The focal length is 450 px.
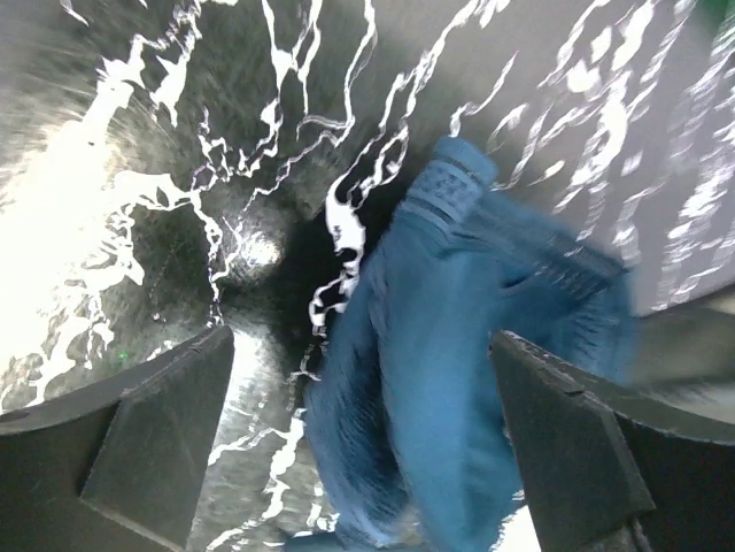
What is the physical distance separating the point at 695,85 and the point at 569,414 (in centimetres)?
27.4

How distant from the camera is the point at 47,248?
0.521 feet

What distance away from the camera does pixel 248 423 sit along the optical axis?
20.3cm

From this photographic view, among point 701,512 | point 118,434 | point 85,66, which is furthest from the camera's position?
point 85,66

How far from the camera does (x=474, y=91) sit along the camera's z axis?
0.211 meters

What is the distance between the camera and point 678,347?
166 millimetres

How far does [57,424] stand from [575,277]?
0.609 feet

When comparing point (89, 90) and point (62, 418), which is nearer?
point (62, 418)

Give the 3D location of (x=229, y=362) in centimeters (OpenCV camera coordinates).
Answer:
(-4.6, 2.7, 14.7)

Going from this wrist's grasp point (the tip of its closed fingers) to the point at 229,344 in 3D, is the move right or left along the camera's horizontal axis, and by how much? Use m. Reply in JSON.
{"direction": "left", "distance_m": 0.044}

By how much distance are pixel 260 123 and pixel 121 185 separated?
0.057 metres

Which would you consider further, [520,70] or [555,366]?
[520,70]

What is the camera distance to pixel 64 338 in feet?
0.548

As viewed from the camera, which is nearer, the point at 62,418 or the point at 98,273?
the point at 62,418

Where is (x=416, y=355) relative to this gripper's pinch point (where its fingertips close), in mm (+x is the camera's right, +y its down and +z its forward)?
(19, 8, 14)

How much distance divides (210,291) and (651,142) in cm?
26.2

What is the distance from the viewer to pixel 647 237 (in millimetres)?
279

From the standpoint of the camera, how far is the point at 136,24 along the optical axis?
15.5cm

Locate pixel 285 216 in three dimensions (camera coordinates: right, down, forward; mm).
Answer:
(-35, -27, 190)

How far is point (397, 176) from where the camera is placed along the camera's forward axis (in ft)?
0.674

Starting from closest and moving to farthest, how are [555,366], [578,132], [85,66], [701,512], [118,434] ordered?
[701,512] → [118,434] → [555,366] → [85,66] → [578,132]

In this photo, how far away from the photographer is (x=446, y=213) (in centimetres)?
16.9

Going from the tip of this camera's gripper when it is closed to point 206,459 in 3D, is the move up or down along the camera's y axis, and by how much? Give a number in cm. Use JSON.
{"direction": "down", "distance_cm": 3.2}

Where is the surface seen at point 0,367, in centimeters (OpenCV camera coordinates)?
(-13.4, 3.2, 16.1)

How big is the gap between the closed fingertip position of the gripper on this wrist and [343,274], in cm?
6.1

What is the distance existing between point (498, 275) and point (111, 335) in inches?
6.11
